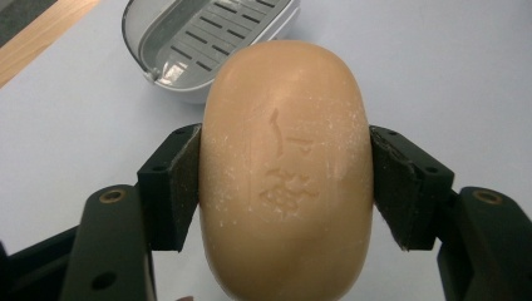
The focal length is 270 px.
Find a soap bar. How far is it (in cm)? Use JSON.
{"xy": [286, 168], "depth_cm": 7.8}
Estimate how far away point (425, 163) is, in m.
0.07
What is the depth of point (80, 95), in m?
0.23
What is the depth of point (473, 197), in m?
0.07
